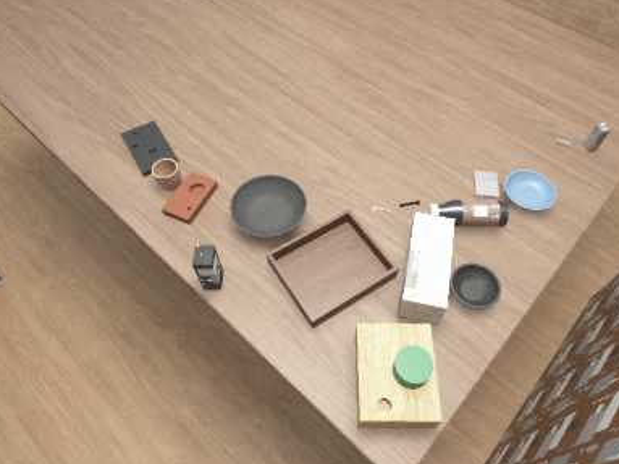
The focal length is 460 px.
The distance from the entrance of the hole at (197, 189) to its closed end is 11 mm.
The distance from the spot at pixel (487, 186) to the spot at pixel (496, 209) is 92 mm.
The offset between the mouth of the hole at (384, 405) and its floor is 20 mm.
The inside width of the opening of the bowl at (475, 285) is 76 mm.
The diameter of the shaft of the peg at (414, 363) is 54 mm.
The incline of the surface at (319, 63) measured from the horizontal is 0 degrees.
